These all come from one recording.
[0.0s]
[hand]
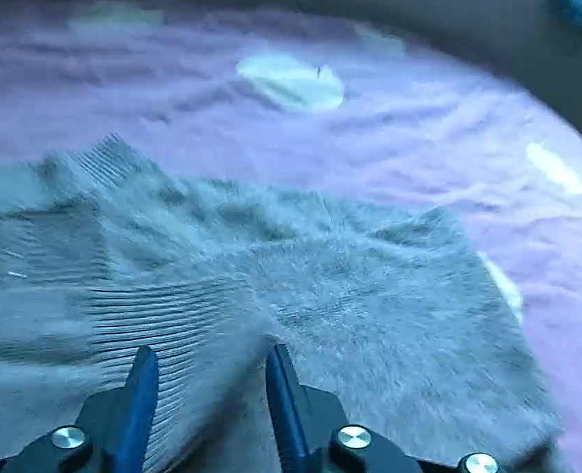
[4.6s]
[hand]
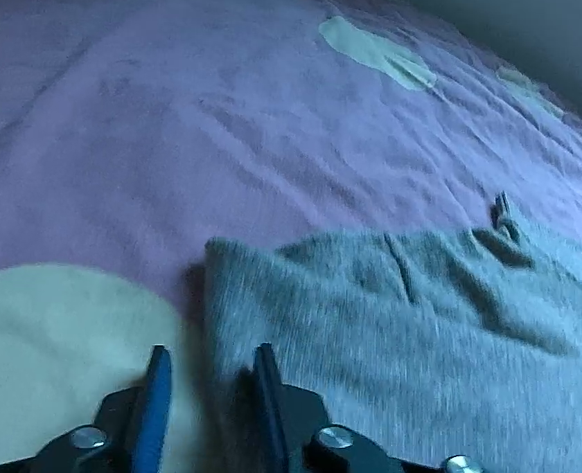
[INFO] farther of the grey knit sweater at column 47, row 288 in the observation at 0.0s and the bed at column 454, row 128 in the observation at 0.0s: bed
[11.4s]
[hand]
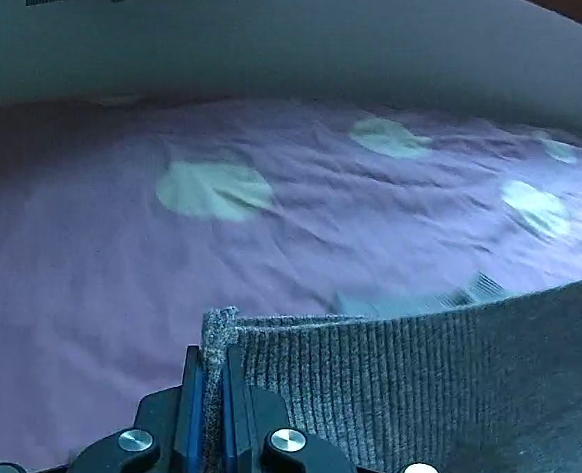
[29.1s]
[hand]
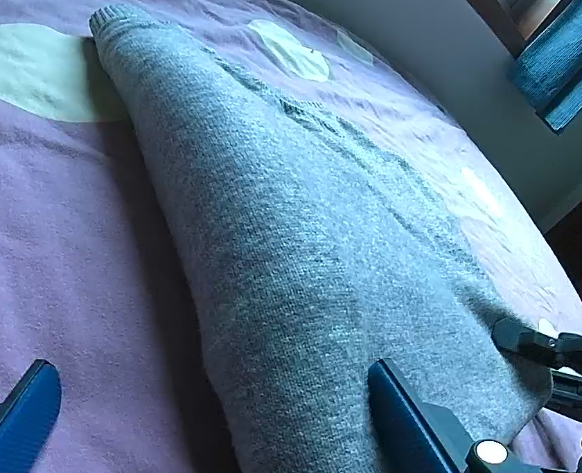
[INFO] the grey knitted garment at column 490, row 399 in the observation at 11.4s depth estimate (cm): 15.1
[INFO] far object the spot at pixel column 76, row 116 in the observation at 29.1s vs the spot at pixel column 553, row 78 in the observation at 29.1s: spot at pixel column 553, row 78 in the observation at 29.1s
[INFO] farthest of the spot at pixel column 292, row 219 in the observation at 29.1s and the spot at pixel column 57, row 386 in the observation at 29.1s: spot at pixel column 292, row 219 in the observation at 29.1s
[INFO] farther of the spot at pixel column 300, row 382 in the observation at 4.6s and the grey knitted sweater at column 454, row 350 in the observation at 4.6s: grey knitted sweater at column 454, row 350 in the observation at 4.6s
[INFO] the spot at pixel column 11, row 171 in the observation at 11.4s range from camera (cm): 37.6
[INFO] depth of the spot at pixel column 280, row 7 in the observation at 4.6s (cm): 32.5
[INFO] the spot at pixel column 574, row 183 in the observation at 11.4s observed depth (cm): 56.6
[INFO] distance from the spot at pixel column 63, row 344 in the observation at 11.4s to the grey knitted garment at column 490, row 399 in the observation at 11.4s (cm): 24.7
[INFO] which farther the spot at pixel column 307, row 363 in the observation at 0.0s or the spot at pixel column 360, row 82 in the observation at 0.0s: spot at pixel column 360, row 82 in the observation at 0.0s
